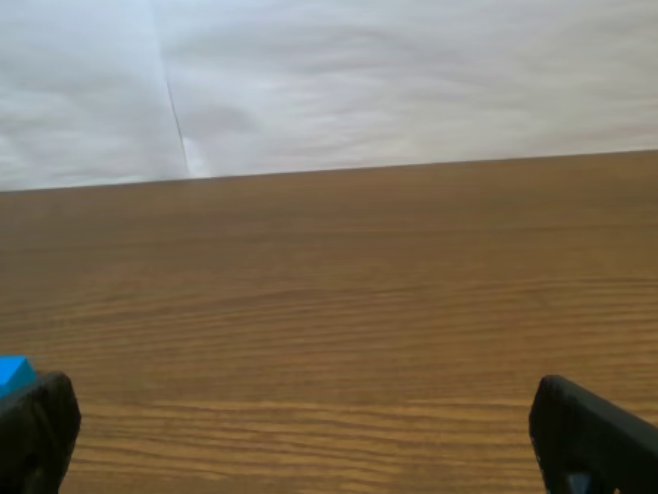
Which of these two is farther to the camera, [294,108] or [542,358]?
[294,108]

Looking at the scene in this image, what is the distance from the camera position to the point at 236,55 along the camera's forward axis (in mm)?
568

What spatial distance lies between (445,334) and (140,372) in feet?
0.758

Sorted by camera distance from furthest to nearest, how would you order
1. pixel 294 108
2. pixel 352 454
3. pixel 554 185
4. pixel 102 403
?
pixel 294 108 > pixel 554 185 > pixel 102 403 > pixel 352 454

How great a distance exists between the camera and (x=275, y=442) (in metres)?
0.290

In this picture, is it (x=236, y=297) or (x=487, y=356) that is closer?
(x=487, y=356)

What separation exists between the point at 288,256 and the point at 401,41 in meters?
0.287

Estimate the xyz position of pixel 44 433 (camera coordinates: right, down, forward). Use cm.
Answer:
(-5.2, 3.4, 8.3)

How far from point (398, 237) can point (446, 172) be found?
0.168 metres

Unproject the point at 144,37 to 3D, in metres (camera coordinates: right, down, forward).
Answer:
(-0.221, -0.251, 0.558)

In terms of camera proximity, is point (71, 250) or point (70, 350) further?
point (71, 250)

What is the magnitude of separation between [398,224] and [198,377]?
0.265 meters

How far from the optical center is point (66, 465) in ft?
0.300

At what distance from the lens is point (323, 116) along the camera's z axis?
1.987 feet

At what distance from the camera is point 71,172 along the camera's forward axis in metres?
0.662

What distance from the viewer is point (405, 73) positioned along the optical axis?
57.4 cm

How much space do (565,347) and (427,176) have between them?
31.0 cm

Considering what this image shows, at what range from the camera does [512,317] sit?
1.221 feet

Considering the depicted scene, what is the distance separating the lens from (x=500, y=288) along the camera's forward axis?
405 millimetres

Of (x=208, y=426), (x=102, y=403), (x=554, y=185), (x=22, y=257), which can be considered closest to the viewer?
(x=208, y=426)

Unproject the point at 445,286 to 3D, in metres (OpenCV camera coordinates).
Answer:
(0.099, 0.034, 0.412)

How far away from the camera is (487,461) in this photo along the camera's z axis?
27.1cm

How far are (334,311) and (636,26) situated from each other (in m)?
0.466
